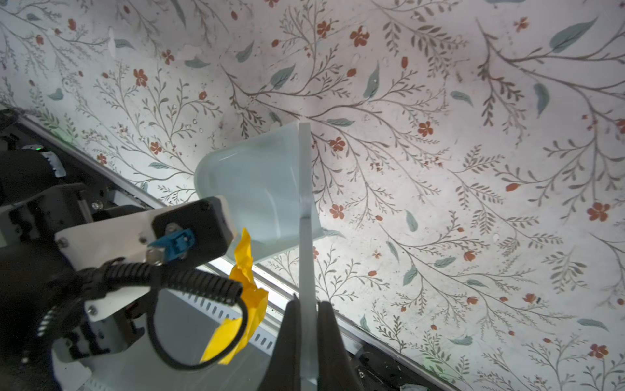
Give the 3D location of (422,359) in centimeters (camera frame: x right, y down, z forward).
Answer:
(15.1, 21.4, 29.6)

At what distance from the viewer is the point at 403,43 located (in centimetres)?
20.3

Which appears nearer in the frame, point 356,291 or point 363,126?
point 363,126

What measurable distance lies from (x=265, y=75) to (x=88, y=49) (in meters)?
0.227

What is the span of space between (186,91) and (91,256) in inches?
7.65

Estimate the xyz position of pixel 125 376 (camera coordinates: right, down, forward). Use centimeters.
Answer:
(-37.6, 35.2, 44.4)

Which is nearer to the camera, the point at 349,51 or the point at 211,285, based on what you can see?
the point at 211,285

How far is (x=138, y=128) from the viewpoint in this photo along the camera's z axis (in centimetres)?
28.2

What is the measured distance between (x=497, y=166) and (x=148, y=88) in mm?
394

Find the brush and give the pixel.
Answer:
(305,203)

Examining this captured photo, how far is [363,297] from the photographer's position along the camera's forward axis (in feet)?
0.940

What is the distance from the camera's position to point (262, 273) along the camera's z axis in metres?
0.307

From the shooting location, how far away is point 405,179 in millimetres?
236

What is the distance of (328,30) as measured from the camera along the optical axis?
0.696 ft

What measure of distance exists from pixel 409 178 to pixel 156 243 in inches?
8.85

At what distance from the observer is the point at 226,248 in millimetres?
123

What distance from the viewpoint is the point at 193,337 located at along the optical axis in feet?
1.216

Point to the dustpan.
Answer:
[257, 196]

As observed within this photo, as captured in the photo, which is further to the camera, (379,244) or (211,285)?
(379,244)
